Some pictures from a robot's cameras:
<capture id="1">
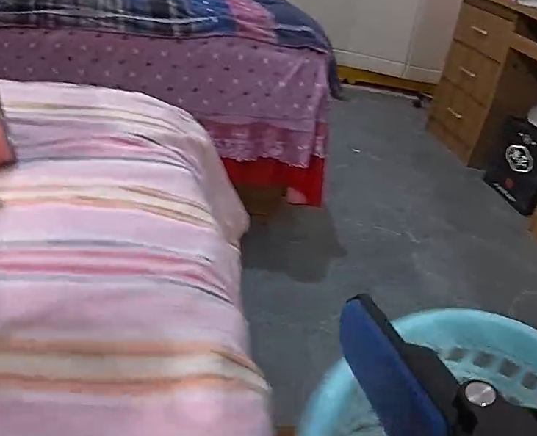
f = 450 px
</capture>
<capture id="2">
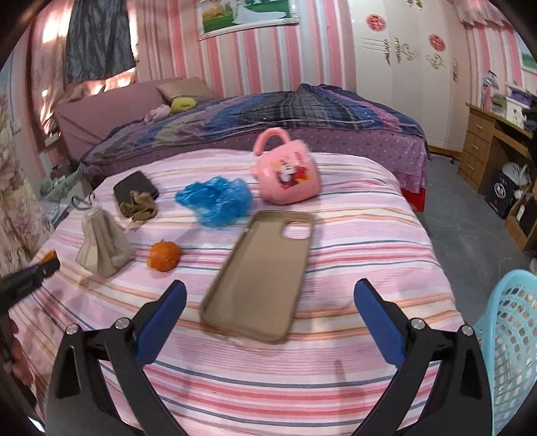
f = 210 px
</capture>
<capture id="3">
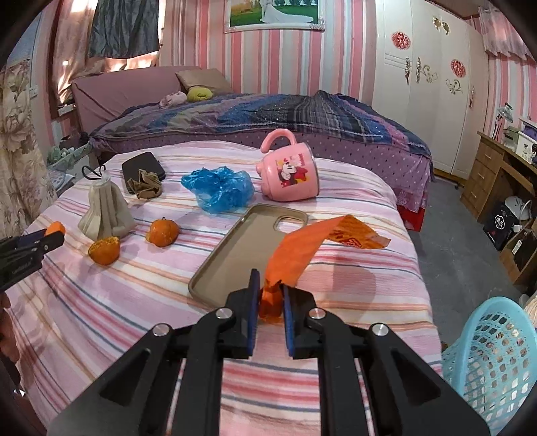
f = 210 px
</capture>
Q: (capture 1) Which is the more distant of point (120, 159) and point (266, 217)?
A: point (266, 217)
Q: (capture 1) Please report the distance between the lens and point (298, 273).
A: 1.1 m
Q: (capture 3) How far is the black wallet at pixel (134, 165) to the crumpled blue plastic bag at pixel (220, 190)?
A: 0.3 m
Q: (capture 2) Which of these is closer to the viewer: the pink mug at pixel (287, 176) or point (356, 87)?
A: the pink mug at pixel (287, 176)
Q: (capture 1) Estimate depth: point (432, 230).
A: 1.4 m
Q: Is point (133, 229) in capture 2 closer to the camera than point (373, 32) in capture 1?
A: yep
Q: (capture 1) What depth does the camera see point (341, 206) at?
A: 1.4 m
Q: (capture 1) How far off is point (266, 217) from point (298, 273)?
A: 0.2 m
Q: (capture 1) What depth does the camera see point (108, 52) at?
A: 0.8 m
